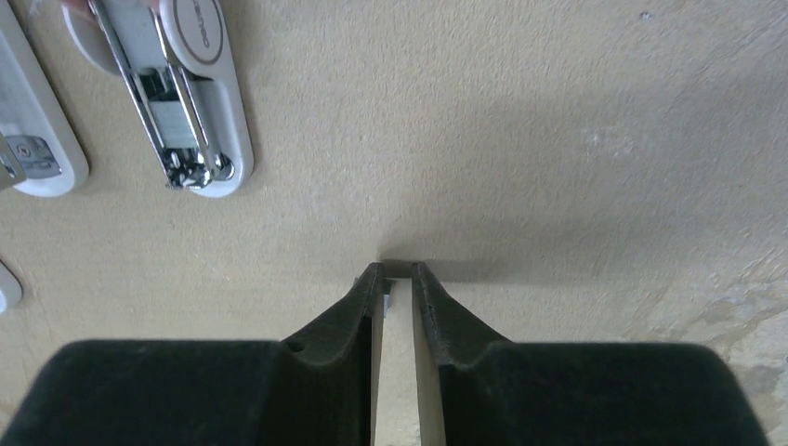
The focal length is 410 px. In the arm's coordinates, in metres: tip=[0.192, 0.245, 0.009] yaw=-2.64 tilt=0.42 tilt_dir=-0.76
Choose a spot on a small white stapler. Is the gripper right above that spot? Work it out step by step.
Small white stapler: at (165, 48)
Spot straight below the gripper: (398, 266)
Offset right in the picture ≈ -0.055 m
Offset up in the picture ≈ 0.077 m
Picture right, in the arm's axes = (cos(yaw), sin(yaw)) = (cos(-2.64), sin(-2.64)) = (-0.877, -0.481)
Picture up, in the arm's axes = (-sin(yaw), cos(yaw)) = (0.481, -0.877)
Move = offset right × picture right + offset up × picture up = -0.055 × (-0.877, -0.481) + 0.077 × (0.481, -0.877) = (0.085, -0.041) m
Target = tip + move = (0.192, 0.245) + (0.085, -0.041) = (0.277, 0.204) m
Distance to move = √(0.085² + (-0.041)²) = 0.094 m
Lined up (within 0.02 m)? 0.094 ≥ 0.02, so no
